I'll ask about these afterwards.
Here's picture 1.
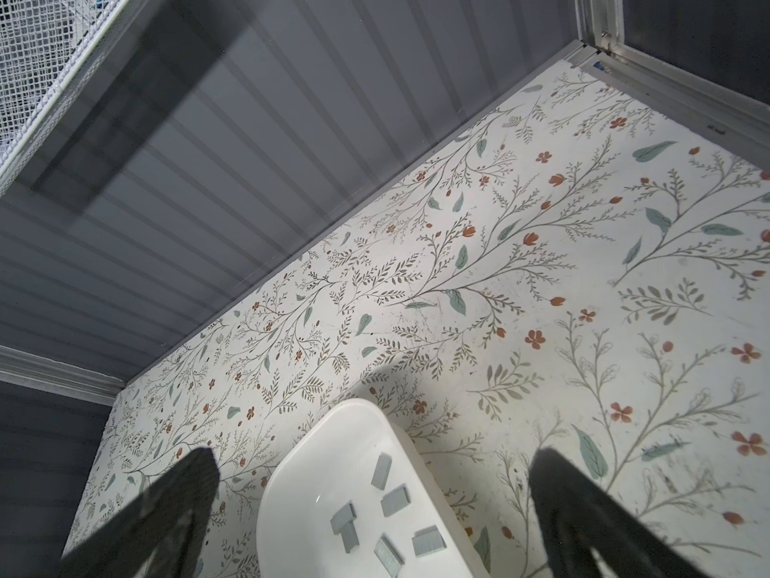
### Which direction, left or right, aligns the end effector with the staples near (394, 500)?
Right

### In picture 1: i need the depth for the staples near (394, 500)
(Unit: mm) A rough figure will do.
Approximately 299 mm

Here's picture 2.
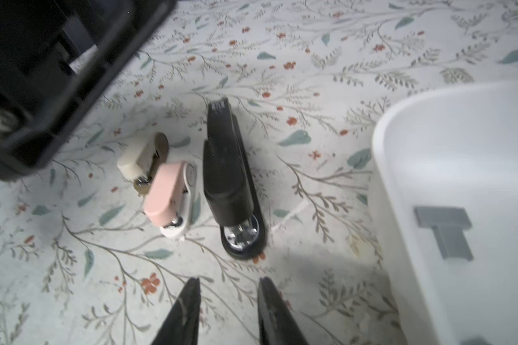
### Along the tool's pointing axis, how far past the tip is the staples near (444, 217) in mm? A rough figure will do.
Approximately 52 mm

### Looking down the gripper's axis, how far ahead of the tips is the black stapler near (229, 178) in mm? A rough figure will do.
Approximately 50 mm

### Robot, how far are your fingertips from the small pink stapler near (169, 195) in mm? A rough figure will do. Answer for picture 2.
Approximately 97 mm

